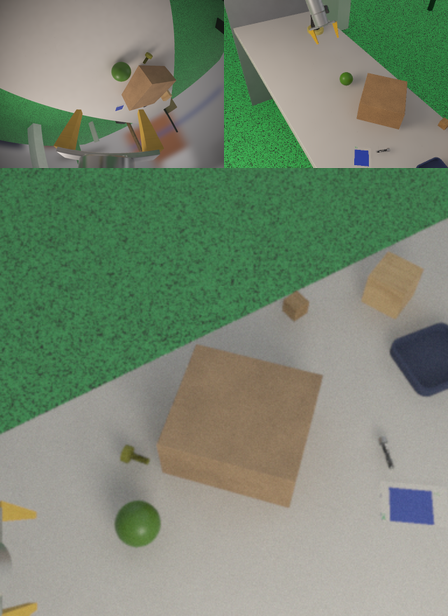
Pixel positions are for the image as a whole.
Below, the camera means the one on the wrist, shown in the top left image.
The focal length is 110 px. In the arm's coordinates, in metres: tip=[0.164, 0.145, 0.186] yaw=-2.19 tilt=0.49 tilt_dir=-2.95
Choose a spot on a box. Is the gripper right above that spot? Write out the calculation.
Box: at (147, 86)
Going straight down, the gripper lands at: (86, 48)
Gap right in the image ≈ 0.148 m
Gap up in the image ≈ -0.132 m
Image right, in the arm's axes = (cos(yaw), sin(yaw)) = (cos(-2.19), sin(-2.19)) = (-0.580, -0.814)
Image up, in the arm's axes = (-sin(yaw), cos(yaw)) = (0.814, -0.580)
Move = gap right × image right + gap up × image up = 0.148 × (-0.580, -0.814) + (-0.132) × (0.814, -0.580) = (-0.193, -0.044) m
New position = tip + move = (0.164, 0.145) + (-0.193, -0.044) = (-0.029, 0.101) m
Length of the move = √((-0.193)² + (-0.044)²) = 0.198 m
Lined up (within 0.02 m)? 0.198 ≥ 0.02, so no
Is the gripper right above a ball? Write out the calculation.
Ball: at (121, 71)
Going straight down, the gripper lands at: (86, 48)
Gap right in the image ≈ 0.069 m
Gap up in the image ≈ -0.064 m
Image right, in the arm's axes = (cos(yaw), sin(yaw)) = (cos(-2.19), sin(-2.19)) = (-0.580, -0.814)
Image up, in the arm's axes = (-sin(yaw), cos(yaw)) = (0.814, -0.580)
Move = gap right × image right + gap up × image up = 0.069 × (-0.580, -0.814) + (-0.064) × (0.814, -0.580) = (-0.092, -0.019) m
New position = tip + move = (0.164, 0.145) + (-0.092, -0.019) = (0.072, 0.126) m
Length of the move = √((-0.092)² + (-0.019)²) = 0.094 m
Lined up (within 0.02 m)? 0.094 ≥ 0.02, so no
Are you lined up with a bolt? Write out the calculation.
Bolt: at (147, 57)
Going straight down, the gripper lands at: (86, 48)
Gap right in the image ≈ 0.170 m
Gap up in the image ≈ -0.065 m
Image right, in the arm's axes = (cos(yaw), sin(yaw)) = (cos(-2.19), sin(-2.19)) = (-0.580, -0.814)
Image up, in the arm's axes = (-sin(yaw), cos(yaw)) = (0.814, -0.580)
Move = gap right × image right + gap up × image up = 0.170 × (-0.580, -0.814) + (-0.065) × (0.814, -0.580) = (-0.152, -0.101) m
New position = tip + move = (0.164, 0.145) + (-0.152, -0.101) = (0.012, 0.044) m
Length of the move = √((-0.152)² + (-0.101)²) = 0.182 m
Lined up (within 0.02 m)? 0.182 ≥ 0.02, so no
